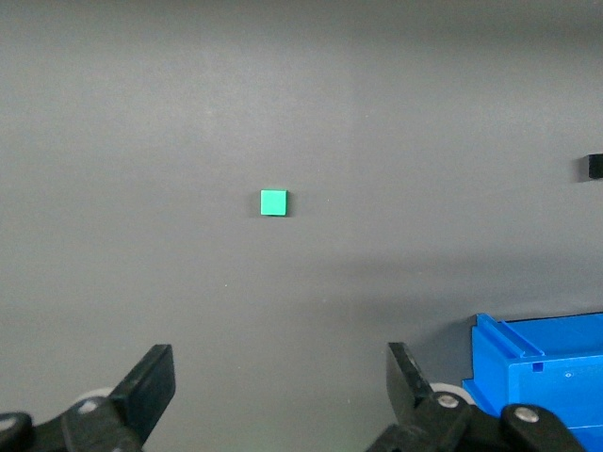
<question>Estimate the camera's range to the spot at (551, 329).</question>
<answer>approx. 54.5 cm</answer>
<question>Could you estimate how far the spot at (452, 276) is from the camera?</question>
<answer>approx. 57.8 cm</answer>
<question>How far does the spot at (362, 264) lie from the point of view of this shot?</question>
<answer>approx. 57.6 cm</answer>
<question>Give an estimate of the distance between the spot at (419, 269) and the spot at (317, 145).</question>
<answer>approx. 25.2 cm</answer>
